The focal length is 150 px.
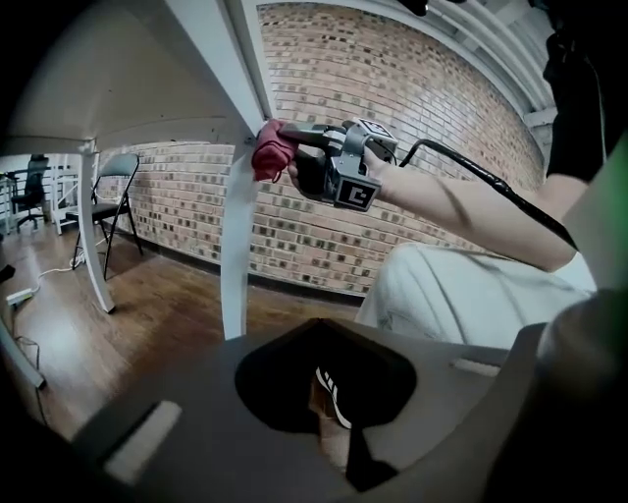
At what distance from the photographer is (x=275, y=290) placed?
94.4cm

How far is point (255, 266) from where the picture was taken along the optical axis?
90.6 cm

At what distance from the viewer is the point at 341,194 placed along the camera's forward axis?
203 mm

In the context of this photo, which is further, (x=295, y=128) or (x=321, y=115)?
(x=321, y=115)

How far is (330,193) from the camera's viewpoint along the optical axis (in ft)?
0.732

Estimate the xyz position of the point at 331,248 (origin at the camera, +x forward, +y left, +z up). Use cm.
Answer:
(87.1, -8.1, -0.7)

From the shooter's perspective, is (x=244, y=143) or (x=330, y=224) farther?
(x=330, y=224)

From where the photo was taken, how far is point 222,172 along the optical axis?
742 mm

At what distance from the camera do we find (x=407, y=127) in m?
0.659

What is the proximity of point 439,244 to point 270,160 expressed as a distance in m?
1.138

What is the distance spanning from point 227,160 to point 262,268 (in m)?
0.701

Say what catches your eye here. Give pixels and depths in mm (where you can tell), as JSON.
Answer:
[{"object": "wooden floor", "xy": [148, 325]}, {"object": "table leg", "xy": [237, 256], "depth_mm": 290}, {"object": "shoe", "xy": [329, 394]}]

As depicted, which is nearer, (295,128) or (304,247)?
(295,128)

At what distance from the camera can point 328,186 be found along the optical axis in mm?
219

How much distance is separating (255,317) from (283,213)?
22.97 inches

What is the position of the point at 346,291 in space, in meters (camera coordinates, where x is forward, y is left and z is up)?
(0.953, -0.196, -0.297)

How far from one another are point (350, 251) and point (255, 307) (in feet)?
2.104

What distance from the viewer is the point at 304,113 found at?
0.655m
